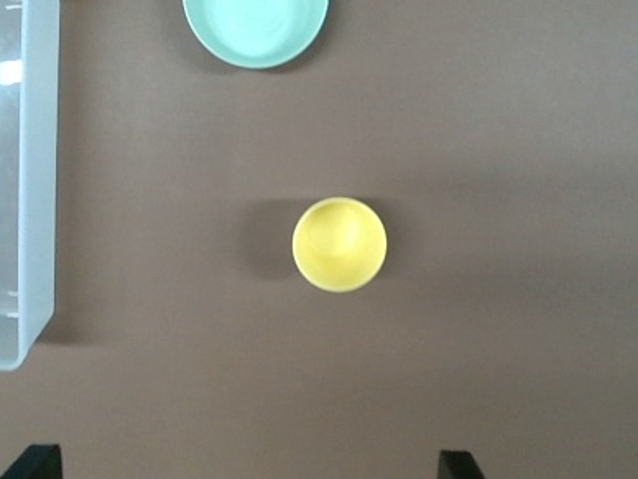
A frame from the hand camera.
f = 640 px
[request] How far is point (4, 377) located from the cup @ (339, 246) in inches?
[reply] 13.9 in.
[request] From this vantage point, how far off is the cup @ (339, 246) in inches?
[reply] 23.8 in.
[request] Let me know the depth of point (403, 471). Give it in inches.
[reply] 26.0 in.
